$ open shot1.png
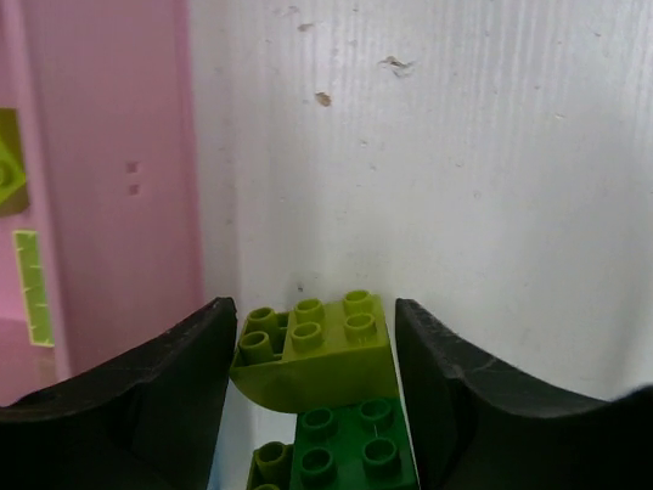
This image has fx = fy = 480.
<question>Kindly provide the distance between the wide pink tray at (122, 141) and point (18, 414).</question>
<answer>0.105 m</answer>
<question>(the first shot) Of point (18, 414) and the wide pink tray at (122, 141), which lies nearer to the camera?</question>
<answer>point (18, 414)</answer>
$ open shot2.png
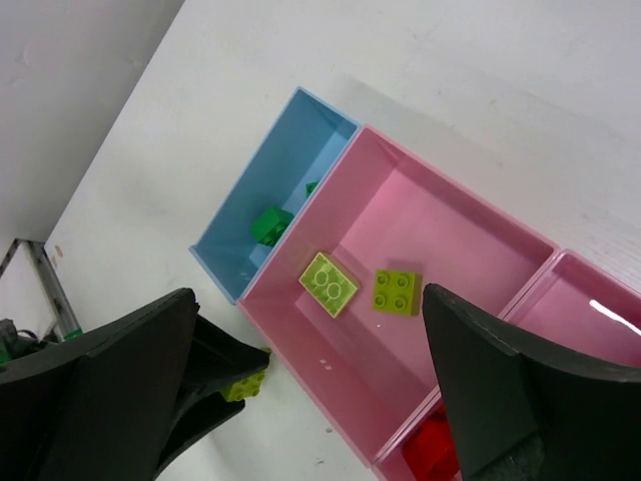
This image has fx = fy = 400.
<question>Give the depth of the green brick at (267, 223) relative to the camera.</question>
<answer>0.355 m</answer>
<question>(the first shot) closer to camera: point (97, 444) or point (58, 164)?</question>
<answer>point (97, 444)</answer>
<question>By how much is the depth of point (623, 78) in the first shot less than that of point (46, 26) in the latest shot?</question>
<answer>0.390 m</answer>
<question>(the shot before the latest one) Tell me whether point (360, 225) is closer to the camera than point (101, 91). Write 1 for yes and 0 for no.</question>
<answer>0</answer>
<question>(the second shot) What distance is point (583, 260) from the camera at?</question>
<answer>0.195 m</answer>
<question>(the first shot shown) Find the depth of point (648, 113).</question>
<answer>0.144 m</answer>
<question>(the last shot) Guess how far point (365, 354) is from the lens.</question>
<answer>0.319 m</answer>
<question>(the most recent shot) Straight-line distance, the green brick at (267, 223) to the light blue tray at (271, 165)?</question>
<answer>0.051 m</answer>
